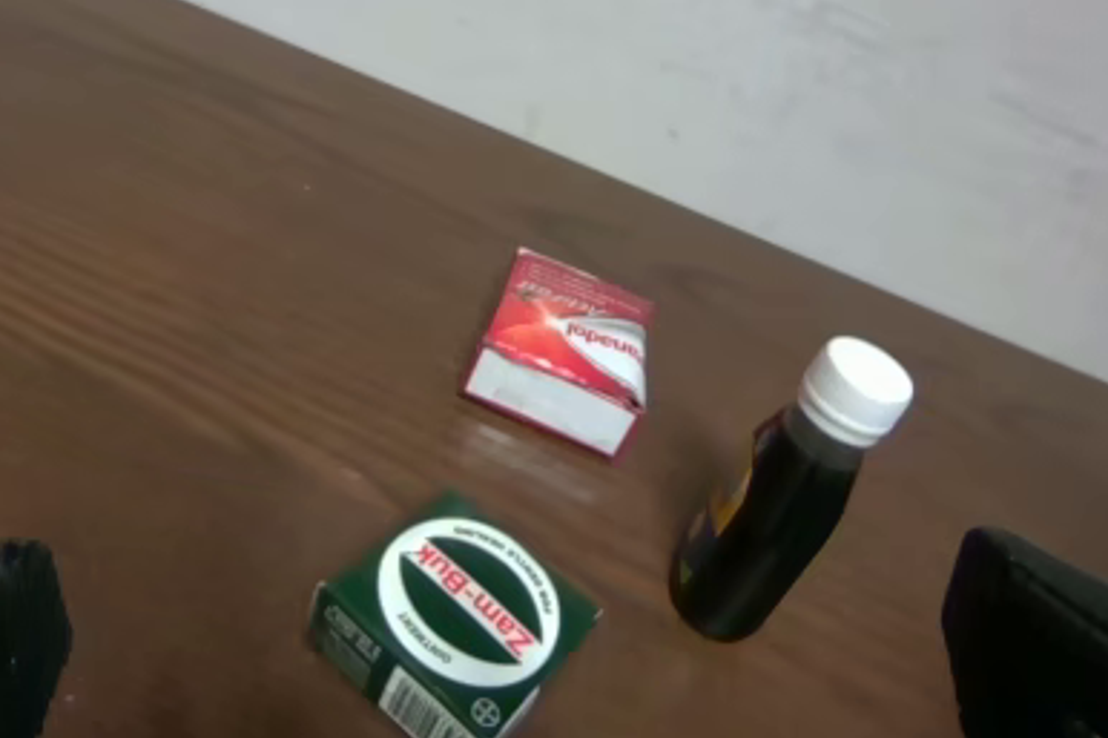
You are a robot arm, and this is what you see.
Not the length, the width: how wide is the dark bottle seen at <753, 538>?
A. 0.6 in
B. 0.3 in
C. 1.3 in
C
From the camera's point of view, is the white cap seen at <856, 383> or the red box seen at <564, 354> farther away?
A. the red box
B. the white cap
A
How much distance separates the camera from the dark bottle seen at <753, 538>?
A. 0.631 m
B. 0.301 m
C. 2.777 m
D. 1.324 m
B
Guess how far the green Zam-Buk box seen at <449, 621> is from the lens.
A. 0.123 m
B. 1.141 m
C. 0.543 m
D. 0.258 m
D
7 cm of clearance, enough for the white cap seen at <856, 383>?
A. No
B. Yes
B
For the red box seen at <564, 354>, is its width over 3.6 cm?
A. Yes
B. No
A
